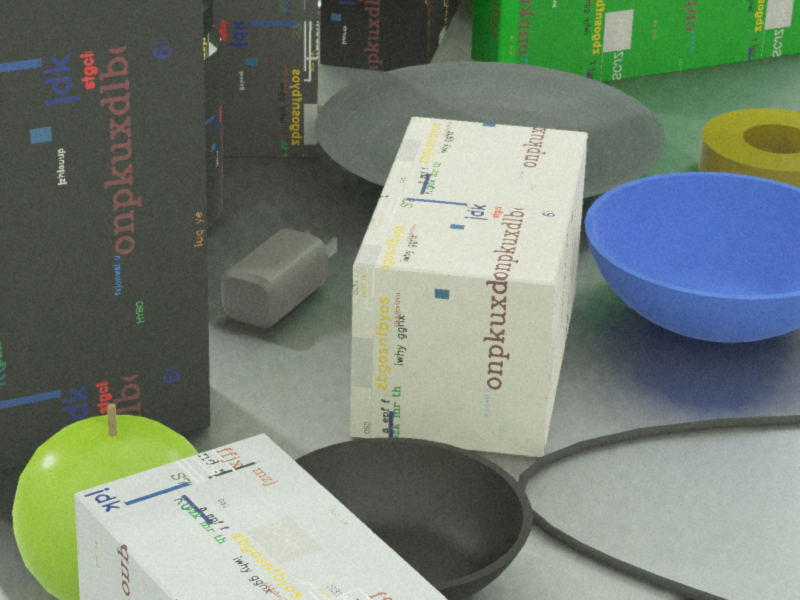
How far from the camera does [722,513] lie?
730 mm

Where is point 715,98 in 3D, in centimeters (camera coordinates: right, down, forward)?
(15.3, -9.8, 104.5)

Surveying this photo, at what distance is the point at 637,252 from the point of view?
87.2 cm

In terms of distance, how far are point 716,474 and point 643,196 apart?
0.538 feet

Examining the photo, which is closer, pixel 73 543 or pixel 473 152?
pixel 73 543

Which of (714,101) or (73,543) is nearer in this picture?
(73,543)

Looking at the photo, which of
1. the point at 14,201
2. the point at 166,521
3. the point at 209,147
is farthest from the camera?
the point at 209,147

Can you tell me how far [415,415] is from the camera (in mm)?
757

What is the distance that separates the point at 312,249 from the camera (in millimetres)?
848

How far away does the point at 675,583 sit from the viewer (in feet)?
2.259

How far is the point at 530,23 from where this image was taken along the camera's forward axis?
102.5 centimetres

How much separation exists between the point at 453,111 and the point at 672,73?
133mm

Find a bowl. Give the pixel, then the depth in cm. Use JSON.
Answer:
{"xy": [703, 253], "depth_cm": 88.2}

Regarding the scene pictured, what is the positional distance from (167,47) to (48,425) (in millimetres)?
141

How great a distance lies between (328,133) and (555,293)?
245 mm

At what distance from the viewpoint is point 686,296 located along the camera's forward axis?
2.610 ft

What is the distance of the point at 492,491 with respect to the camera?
0.703 m

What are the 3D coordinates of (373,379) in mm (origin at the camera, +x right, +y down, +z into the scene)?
(-9, 28, 753)
